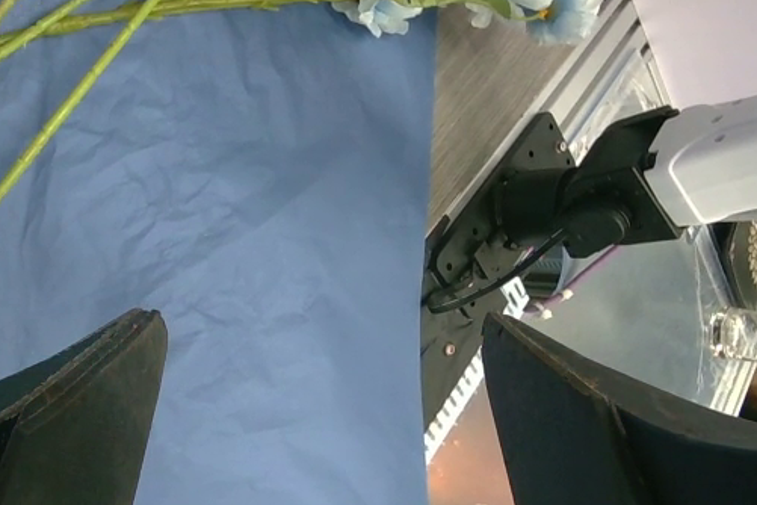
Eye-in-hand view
**Question:** To center the gripper on the stem near (26, 159), go left or right?
**Answer:** left

**Question:** Would the gripper still be short of the stem near (26, 159) after advancing 67 millimeters in the direction it points?
**Answer:** Yes.

